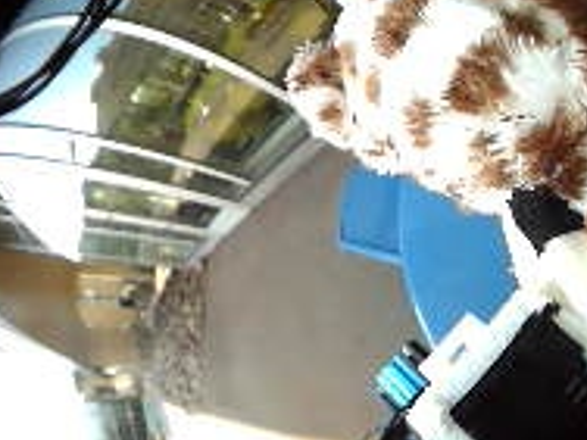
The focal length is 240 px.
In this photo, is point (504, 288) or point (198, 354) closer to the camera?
point (504, 288)

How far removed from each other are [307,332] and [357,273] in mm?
666

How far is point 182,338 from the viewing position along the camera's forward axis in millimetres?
4278

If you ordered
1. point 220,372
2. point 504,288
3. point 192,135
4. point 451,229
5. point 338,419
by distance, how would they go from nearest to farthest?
point 504,288 < point 451,229 < point 338,419 < point 192,135 < point 220,372

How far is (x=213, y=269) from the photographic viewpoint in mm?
3671

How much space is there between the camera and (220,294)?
3.29 metres

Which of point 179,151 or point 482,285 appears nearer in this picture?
point 482,285

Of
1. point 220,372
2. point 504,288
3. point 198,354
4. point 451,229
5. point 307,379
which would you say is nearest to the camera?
point 504,288

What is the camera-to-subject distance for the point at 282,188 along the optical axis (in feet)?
8.19

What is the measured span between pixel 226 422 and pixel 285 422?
1.73 metres

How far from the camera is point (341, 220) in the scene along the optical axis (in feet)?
3.58

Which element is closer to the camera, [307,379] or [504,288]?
[504,288]

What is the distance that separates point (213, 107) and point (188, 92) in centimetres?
24.0

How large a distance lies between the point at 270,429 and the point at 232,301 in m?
1.57

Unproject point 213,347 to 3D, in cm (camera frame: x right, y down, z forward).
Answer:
(-130.1, 184.0, 327.6)

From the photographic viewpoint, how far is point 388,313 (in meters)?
1.21

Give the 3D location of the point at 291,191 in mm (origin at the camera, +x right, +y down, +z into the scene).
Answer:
(-20, -270, 2333)

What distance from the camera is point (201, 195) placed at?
8.802 feet

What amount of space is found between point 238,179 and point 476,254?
7.894 feet

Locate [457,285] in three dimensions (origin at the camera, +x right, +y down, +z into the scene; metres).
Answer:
(0.301, 0.114, 0.356)

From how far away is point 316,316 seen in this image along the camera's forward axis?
1.68 metres

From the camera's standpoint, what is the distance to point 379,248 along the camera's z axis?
894 mm

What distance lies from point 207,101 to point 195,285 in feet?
10.75
